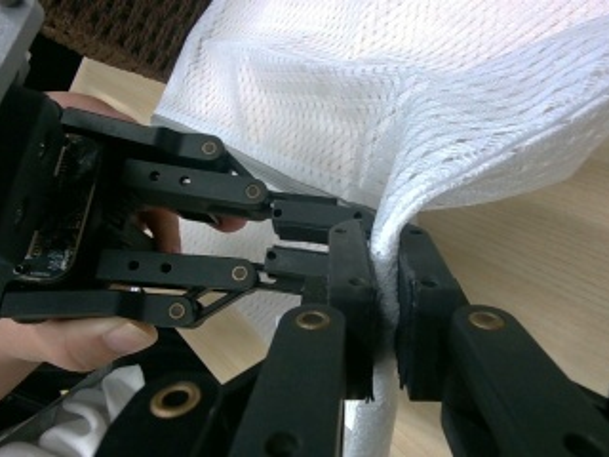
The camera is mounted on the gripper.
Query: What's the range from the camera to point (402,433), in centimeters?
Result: 17.5 cm
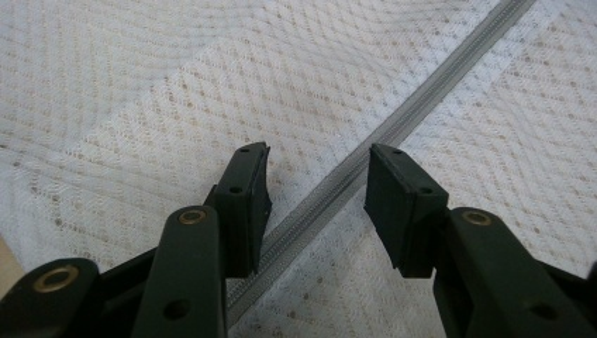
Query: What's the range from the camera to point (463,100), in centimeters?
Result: 13.4 cm
